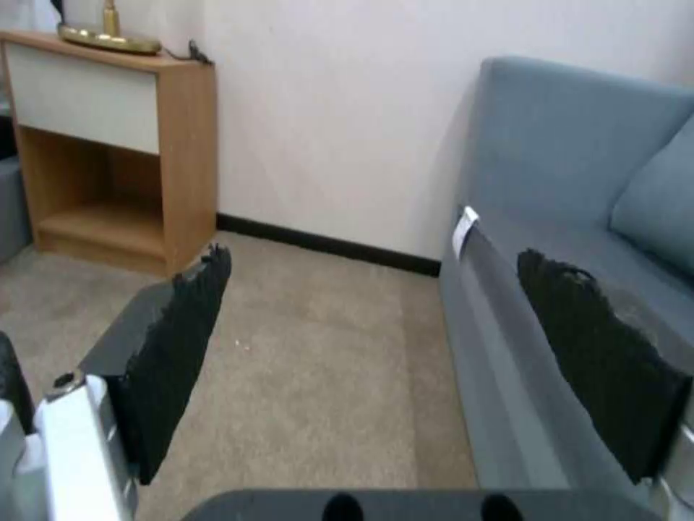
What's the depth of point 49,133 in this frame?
Somewhere near 101.4 cm.
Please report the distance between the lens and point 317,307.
It's about 104.8 cm away.
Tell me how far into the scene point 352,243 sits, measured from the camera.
Point 352,243 sits about 131.0 cm away.
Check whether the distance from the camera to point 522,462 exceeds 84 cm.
nope
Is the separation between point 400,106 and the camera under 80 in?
yep
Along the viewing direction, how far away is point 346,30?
About 111.4 cm from the camera.
